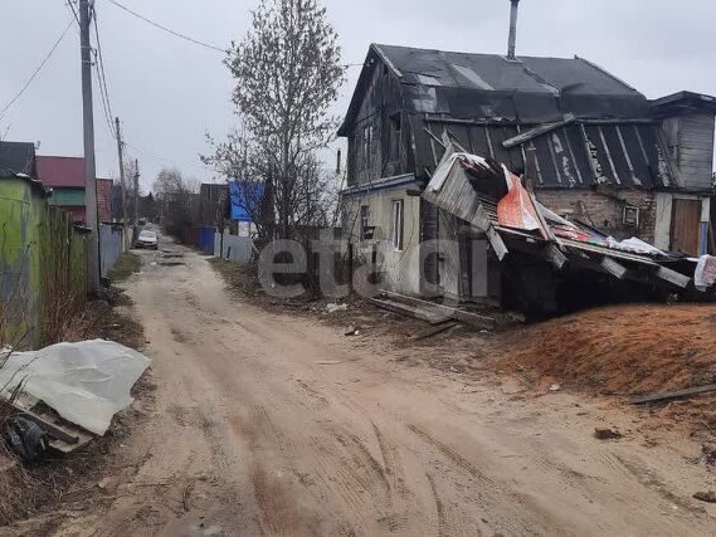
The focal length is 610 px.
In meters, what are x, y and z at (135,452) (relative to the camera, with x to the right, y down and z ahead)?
(-1.83, 1.51, 5.05)

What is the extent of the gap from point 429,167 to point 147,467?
34.2 feet

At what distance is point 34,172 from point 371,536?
3563cm

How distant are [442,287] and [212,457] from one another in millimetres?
9009

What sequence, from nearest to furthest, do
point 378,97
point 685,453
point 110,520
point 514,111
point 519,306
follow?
point 110,520 < point 685,453 < point 519,306 < point 514,111 < point 378,97

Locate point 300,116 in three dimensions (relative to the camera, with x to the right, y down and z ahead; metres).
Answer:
(-1.76, -4.63, 18.56)

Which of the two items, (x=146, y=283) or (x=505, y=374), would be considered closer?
(x=505, y=374)

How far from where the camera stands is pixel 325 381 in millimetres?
7651

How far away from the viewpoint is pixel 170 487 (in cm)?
432

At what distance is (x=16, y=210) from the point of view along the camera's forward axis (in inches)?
234

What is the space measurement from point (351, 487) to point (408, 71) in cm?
1329

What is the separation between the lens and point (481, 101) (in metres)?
15.1

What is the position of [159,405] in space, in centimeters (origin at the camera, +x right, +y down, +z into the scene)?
(-210, 145, 649)

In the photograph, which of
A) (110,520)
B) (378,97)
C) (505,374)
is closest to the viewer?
(110,520)

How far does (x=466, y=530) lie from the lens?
367 centimetres

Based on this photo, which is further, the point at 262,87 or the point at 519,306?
the point at 262,87

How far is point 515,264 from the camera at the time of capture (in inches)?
397

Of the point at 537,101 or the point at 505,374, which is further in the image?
the point at 537,101

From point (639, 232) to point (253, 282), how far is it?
11.1m

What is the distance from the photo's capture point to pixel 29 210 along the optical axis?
653cm

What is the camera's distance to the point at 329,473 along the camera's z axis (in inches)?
180

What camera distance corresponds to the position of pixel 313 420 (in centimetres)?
598

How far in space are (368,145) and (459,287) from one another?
825 centimetres
